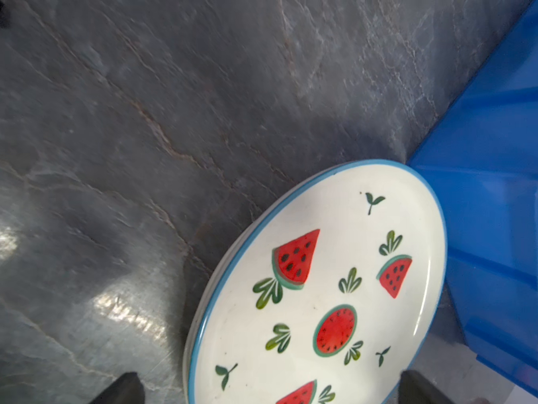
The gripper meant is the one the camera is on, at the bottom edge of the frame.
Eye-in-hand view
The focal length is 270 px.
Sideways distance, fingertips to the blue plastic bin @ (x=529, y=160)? Should be 149 mm right.
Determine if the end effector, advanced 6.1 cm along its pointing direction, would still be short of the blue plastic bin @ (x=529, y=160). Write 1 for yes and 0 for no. 1
